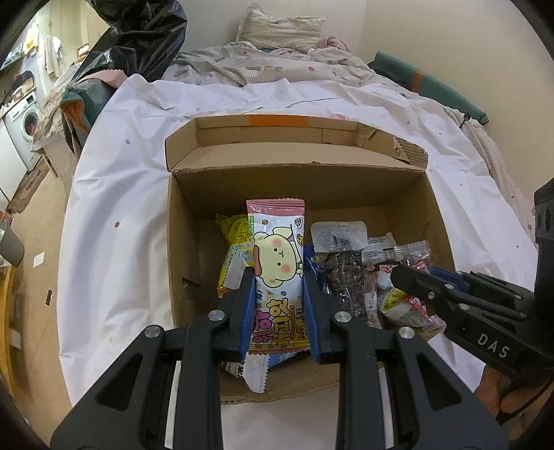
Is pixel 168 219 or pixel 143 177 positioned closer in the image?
pixel 168 219

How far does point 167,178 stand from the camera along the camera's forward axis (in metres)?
0.344

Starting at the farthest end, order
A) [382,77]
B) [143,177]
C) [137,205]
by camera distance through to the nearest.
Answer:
[382,77] > [143,177] > [137,205]

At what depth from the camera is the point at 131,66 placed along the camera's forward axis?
364mm

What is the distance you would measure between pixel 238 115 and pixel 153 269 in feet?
0.853

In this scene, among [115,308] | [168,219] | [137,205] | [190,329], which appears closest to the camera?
[190,329]

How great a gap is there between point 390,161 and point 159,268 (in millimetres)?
318

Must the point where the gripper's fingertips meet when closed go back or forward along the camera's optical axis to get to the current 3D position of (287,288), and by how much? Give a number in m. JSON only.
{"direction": "back", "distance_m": 0.020}

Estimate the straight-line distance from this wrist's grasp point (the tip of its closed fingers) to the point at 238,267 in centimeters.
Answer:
6.0

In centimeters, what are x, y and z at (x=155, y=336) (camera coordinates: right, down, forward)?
(-4.6, 4.3, 6.3)

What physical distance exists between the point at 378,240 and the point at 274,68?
2.462 feet

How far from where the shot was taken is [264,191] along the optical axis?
0.211 meters

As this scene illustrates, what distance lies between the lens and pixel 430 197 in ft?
0.691

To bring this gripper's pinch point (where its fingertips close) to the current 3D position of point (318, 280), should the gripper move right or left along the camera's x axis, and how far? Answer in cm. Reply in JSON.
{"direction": "right", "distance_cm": 4.3}

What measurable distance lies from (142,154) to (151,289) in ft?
0.860

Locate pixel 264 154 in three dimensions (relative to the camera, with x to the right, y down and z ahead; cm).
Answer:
(-1.4, -6.7, 20.5)

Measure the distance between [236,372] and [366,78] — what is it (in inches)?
45.38

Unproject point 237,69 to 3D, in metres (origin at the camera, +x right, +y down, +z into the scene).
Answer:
(-0.163, -0.604, 0.674)

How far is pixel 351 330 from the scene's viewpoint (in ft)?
0.227

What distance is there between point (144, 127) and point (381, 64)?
4.886 ft

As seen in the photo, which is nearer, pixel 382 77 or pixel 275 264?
pixel 275 264

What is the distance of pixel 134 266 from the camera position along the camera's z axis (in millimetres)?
237

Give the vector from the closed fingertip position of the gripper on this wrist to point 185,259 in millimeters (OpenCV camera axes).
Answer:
(-81, -2, 42)

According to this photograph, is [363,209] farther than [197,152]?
Yes

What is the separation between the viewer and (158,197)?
1.011 feet

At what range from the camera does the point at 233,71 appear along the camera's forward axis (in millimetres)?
672

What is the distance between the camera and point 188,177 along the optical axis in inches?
6.47
